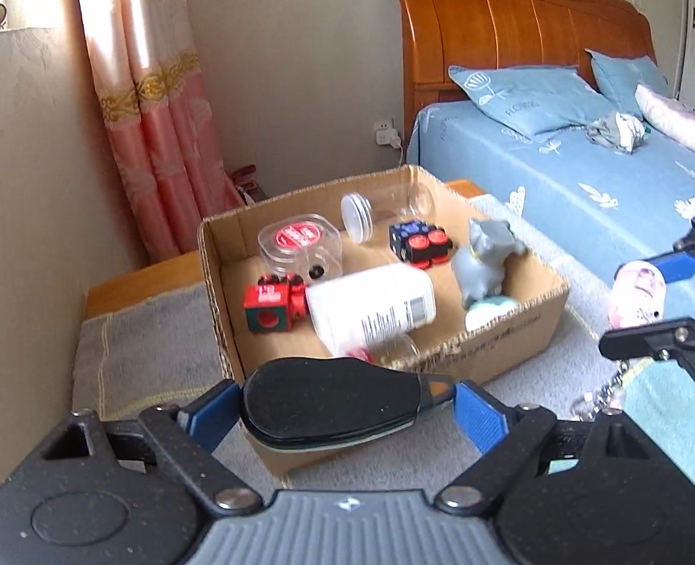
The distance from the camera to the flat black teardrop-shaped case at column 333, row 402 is 135 mm.
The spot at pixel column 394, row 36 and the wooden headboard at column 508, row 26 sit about 463 mm from each other.
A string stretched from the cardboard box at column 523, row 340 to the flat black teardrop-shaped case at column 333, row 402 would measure 188 mm.
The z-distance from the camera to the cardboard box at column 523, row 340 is 264 mm.
